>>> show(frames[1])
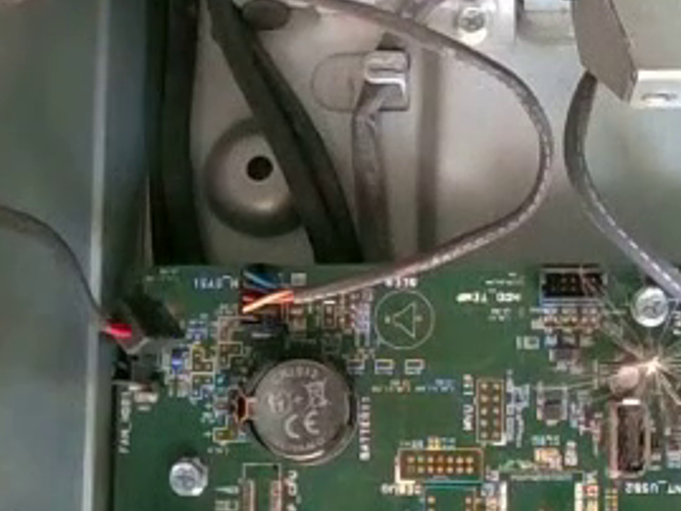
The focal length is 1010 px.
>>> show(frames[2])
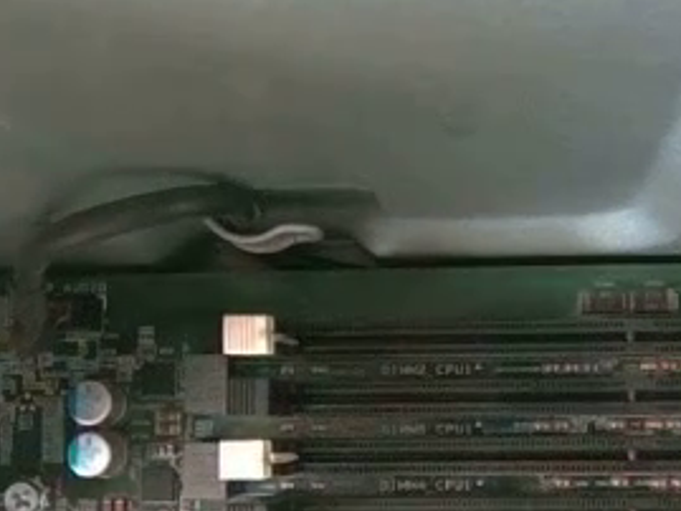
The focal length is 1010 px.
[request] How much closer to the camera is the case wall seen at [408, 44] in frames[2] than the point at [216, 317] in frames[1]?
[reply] 4.5 inches
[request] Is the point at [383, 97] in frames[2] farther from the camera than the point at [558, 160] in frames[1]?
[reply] no
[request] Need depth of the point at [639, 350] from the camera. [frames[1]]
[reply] 7.7 inches
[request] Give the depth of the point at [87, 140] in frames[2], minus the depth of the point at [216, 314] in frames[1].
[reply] -3.4 inches
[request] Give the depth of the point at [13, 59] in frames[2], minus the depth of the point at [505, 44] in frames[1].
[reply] -5.0 inches
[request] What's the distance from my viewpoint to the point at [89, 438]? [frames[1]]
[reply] 7.9 inches
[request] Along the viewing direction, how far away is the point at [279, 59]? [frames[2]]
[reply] 4.0 inches
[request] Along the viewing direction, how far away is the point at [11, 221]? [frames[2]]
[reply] 6.2 inches
